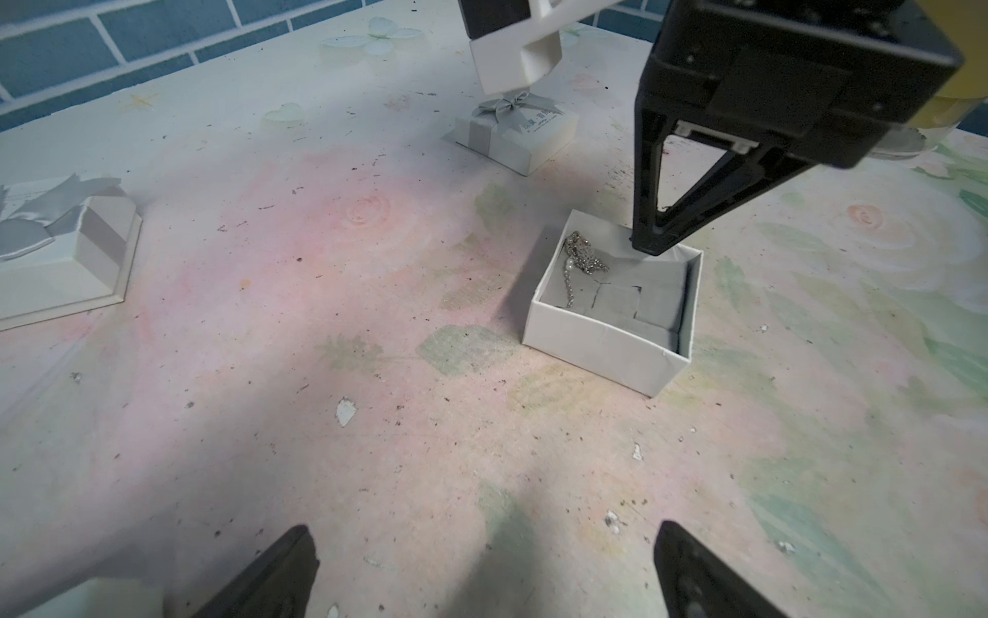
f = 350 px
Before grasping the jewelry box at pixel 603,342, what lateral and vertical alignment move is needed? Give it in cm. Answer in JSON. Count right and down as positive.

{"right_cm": 5.5, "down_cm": -1.2}

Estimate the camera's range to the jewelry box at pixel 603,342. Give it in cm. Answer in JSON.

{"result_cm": 15.8}

